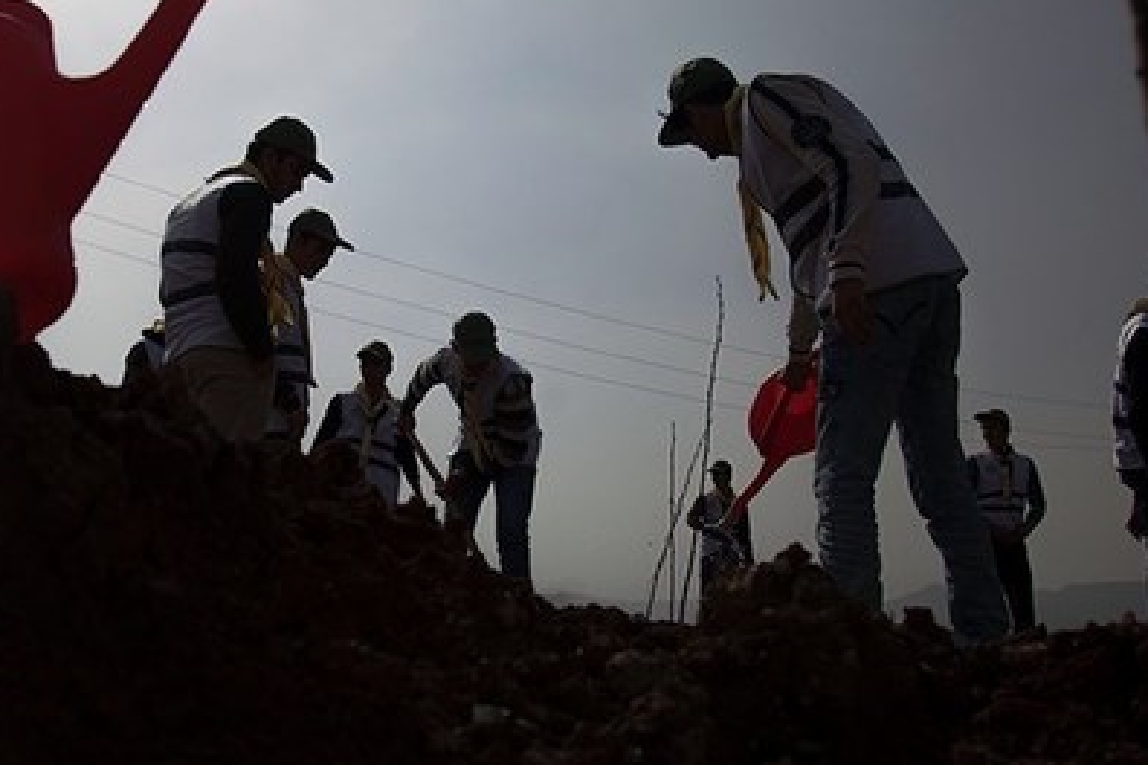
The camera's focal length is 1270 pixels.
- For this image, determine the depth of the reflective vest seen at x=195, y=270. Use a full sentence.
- Measured from the camera, the reflective vest seen at x=195, y=270 is 13.5ft away.
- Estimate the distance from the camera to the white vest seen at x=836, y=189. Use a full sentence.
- The white vest seen at x=836, y=189 sits 11.7ft from the camera.
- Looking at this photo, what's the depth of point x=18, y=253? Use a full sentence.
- The distance from the camera to point x=18, y=253 is 8.5ft.
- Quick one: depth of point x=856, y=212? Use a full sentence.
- Measured from the camera, point x=856, y=212 is 11.5ft away.
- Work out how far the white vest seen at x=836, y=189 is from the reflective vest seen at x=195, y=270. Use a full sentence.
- From the white vest seen at x=836, y=189 to the reflective vest seen at x=195, y=270 it is 6.6ft.
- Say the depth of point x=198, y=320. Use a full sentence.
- From where the picture was taken, point x=198, y=320 is about 13.3ft away.
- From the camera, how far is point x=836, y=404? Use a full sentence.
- The z-distance from the camera to point x=836, y=404 is 11.6ft.
